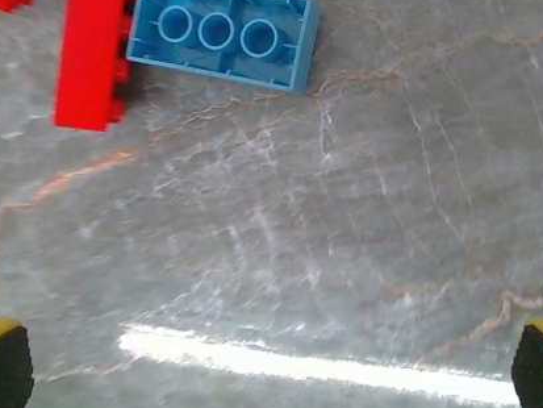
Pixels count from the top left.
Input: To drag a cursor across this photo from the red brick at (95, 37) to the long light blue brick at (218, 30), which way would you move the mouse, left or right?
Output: Right
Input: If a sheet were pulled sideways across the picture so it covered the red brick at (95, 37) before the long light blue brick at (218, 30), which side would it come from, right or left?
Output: Left
